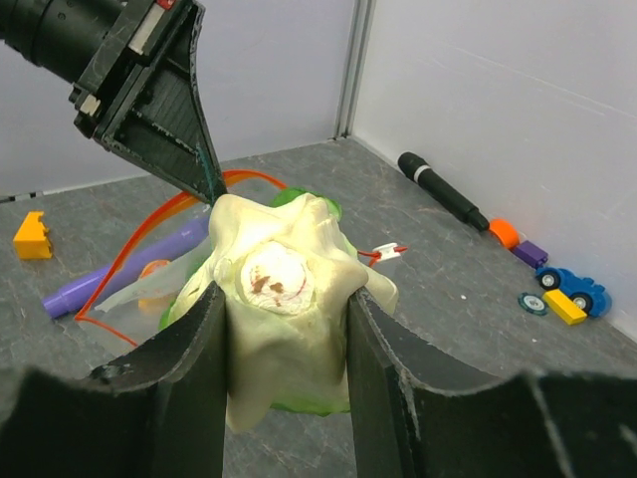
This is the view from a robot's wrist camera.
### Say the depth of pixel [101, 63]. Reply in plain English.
Pixel [101, 63] sits 21.8 centimeters from the camera.

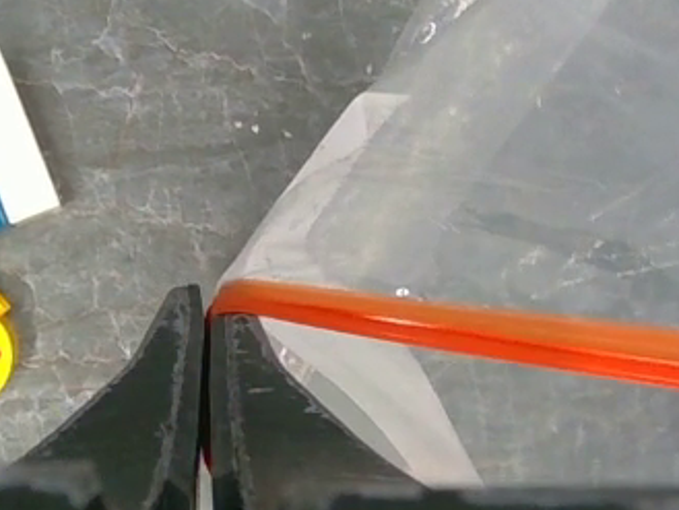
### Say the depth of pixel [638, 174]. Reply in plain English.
Pixel [638, 174] sits 41.4 centimeters from the camera.

